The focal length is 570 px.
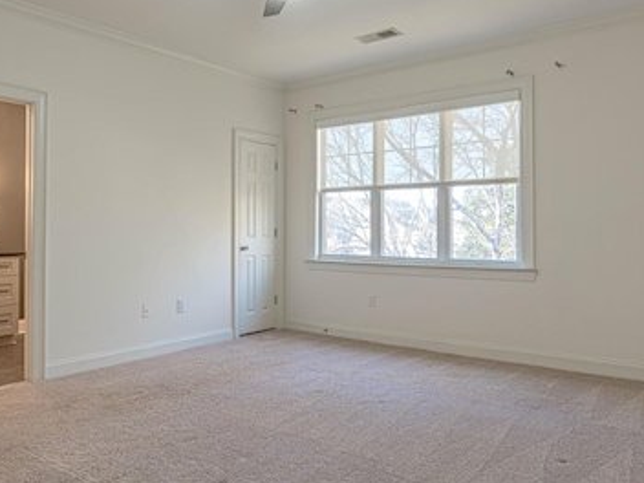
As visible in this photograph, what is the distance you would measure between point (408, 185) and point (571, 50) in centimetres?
175

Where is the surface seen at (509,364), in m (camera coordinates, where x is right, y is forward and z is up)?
(1.55, 5.24, -1.05)

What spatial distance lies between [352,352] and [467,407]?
1672mm

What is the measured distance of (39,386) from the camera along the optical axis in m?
3.87

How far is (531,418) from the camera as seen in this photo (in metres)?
3.81

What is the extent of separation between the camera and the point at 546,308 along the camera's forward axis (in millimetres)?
5232

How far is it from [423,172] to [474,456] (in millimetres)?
3241

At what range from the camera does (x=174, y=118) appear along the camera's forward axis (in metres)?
5.21

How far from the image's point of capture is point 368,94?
606 cm

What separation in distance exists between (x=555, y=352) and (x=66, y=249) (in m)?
4.12

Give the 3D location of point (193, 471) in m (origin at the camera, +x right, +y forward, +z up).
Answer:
(-0.63, 2.68, -1.10)

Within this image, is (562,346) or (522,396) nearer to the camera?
(522,396)

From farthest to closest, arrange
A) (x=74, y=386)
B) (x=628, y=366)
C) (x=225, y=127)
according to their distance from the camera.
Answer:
(x=225, y=127)
(x=628, y=366)
(x=74, y=386)

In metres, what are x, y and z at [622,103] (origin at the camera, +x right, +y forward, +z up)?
(2.29, 4.91, 1.08)

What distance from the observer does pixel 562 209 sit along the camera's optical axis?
16.9 ft

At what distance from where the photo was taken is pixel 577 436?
3.52 m

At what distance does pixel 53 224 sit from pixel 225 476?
2514mm

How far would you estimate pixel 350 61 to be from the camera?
5744mm

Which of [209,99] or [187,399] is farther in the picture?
[209,99]

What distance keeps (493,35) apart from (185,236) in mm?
3258

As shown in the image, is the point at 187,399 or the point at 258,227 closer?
the point at 187,399

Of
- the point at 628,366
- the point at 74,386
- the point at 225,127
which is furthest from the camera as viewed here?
the point at 225,127

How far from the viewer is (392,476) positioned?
2793 mm
